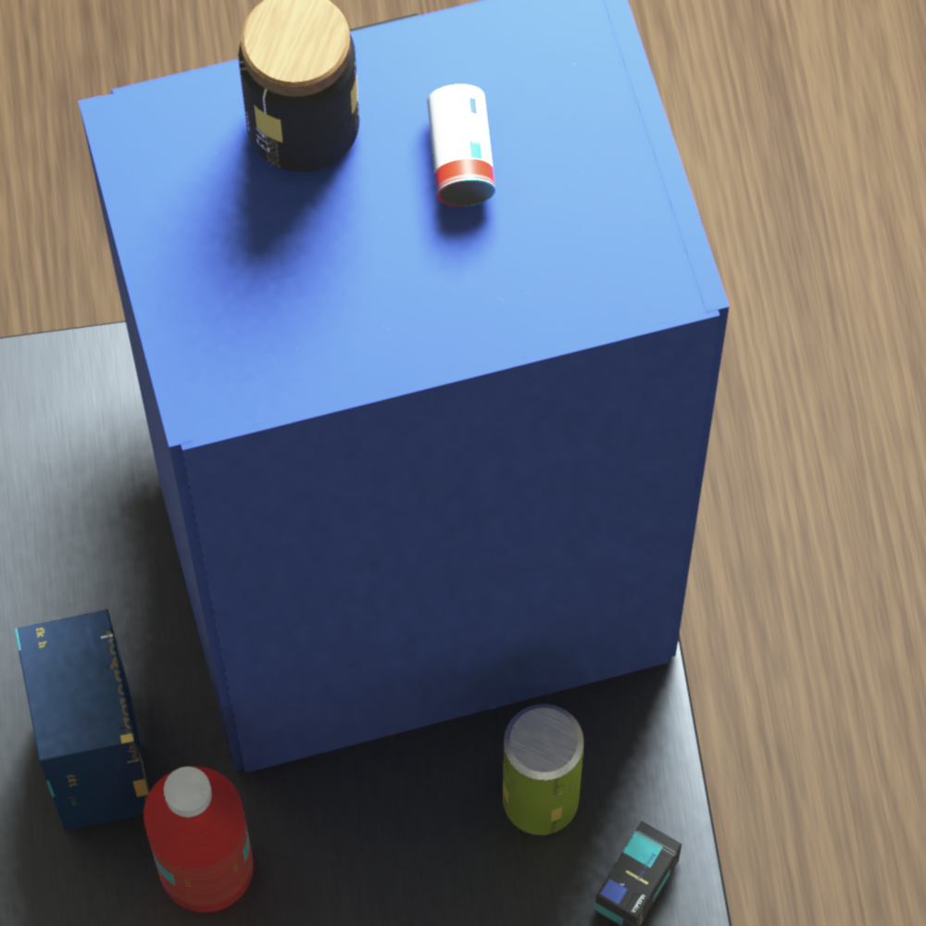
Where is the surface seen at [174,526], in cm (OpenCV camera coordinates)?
(-19.6, 4.3, 245.0)

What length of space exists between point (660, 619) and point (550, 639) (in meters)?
0.080

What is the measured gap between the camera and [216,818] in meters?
2.353

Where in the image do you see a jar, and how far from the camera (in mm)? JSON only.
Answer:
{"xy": [299, 83], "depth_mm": 1953}

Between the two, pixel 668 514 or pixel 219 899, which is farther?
pixel 219 899

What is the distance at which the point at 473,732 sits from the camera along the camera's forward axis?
8.302 feet

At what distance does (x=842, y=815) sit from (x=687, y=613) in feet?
0.750

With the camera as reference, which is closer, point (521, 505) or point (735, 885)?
point (521, 505)

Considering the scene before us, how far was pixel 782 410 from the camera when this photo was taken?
3287 millimetres

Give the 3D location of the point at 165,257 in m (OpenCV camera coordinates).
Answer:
(-0.168, -0.116, 2.027)

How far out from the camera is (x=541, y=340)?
6.583 feet

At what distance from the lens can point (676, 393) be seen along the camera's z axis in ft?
6.885

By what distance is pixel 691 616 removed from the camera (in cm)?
321.1

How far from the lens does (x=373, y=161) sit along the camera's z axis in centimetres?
205.0

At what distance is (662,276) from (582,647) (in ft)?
1.659

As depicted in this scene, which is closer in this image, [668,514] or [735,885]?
[668,514]

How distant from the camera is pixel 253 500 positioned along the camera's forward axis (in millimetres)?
2074

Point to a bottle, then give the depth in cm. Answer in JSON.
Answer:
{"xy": [199, 838], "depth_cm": 235.4}

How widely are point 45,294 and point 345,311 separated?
1.362m
